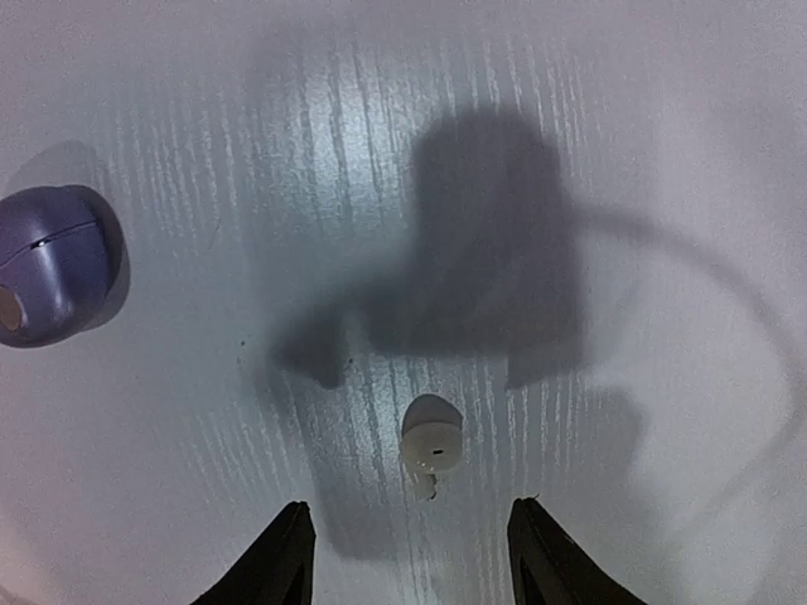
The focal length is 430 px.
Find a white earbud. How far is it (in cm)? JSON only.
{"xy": [433, 443], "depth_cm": 12.2}
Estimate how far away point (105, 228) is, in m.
0.112
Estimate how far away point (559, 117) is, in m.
0.102
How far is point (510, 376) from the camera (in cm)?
12.4
